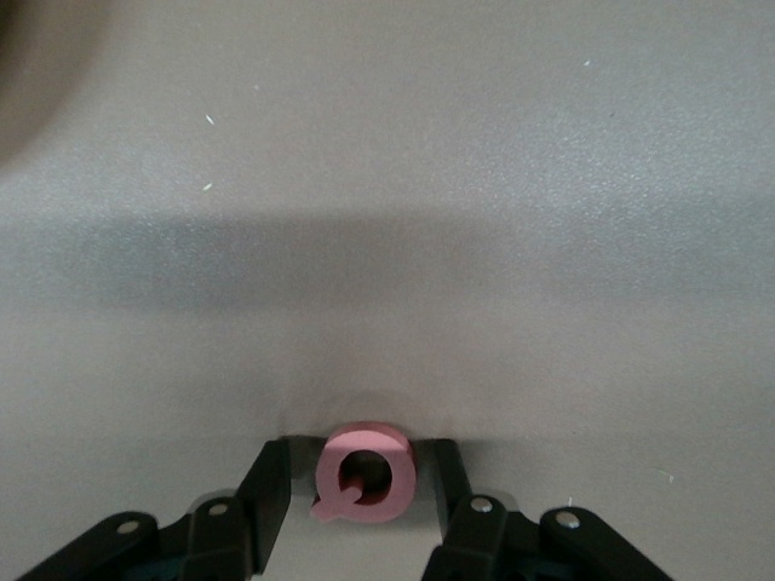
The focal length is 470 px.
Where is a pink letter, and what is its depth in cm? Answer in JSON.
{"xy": [343, 499], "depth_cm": 15.1}
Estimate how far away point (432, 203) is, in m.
0.143
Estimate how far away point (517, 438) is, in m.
0.151
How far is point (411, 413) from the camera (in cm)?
15.2
